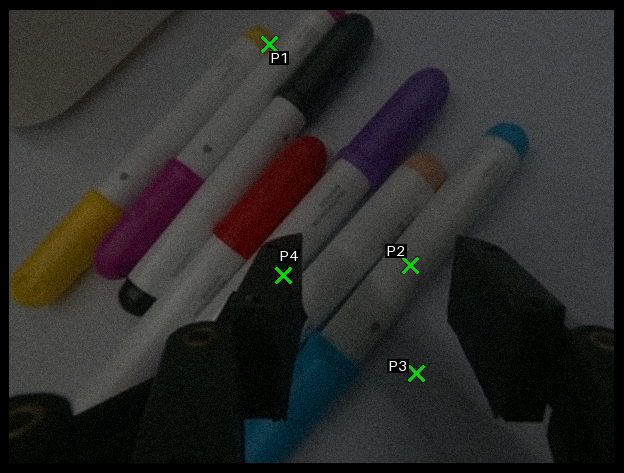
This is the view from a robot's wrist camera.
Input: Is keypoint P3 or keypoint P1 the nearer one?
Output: keypoint P3
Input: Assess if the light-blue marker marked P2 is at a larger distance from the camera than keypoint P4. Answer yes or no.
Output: yes
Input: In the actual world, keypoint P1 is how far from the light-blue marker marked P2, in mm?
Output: 105
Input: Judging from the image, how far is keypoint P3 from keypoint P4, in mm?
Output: 65
